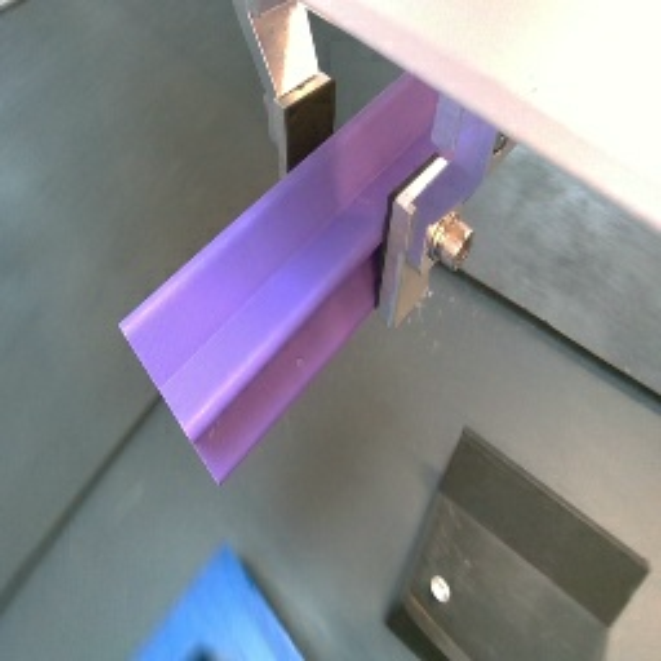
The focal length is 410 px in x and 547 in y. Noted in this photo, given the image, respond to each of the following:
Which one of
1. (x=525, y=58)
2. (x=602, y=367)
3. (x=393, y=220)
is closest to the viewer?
(x=525, y=58)

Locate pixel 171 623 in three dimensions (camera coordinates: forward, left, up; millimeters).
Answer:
(215, 81, -117)

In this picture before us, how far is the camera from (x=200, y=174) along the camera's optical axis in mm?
335

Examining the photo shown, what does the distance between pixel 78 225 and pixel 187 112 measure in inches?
4.31

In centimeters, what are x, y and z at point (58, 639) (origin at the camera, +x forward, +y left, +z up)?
(25.5, 16.9, -14.6)

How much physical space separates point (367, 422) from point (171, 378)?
222 millimetres

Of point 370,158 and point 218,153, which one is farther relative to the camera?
point 218,153

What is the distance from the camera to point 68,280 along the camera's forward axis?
27.9 centimetres

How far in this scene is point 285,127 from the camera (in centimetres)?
14.6

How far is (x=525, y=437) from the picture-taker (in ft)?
1.020

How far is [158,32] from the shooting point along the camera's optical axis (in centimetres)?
31.3

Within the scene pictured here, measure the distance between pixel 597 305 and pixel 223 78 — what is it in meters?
0.344

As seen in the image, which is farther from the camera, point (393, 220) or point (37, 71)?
point (37, 71)

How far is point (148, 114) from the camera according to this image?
31.0 cm

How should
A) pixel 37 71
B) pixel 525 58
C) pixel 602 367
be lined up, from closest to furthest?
pixel 525 58, pixel 37 71, pixel 602 367

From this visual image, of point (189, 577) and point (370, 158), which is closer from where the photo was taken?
point (370, 158)

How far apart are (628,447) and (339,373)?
0.227m

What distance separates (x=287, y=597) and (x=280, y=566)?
0.62 inches

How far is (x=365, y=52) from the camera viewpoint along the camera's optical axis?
1.263 ft

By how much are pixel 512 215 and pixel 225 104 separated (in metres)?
0.257

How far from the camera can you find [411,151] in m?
0.149

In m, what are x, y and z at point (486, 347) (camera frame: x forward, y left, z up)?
(0.345, -0.140, -0.009)

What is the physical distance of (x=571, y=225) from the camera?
0.329 meters
